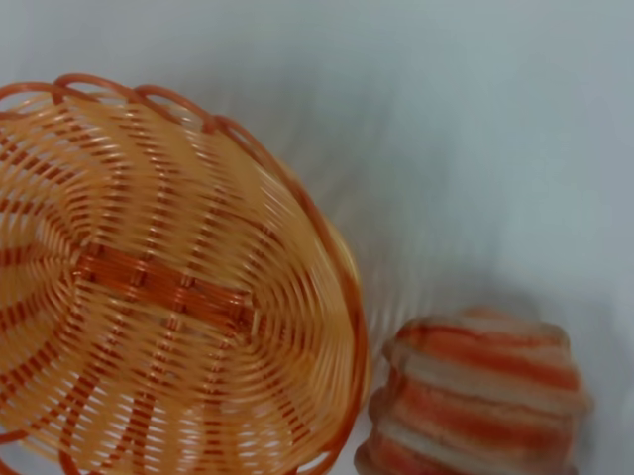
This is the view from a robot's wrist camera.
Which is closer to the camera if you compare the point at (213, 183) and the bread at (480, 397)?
The bread at (480, 397) is the nearer one.
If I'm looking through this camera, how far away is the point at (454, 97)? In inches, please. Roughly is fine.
Around 8 inches.
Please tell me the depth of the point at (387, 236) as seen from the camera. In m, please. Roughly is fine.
Depth: 0.21 meters.
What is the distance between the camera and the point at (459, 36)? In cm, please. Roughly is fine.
Somewhere near 20 centimeters.
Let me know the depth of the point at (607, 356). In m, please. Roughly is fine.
I'd estimate 0.19 meters.
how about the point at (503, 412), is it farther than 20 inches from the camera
No
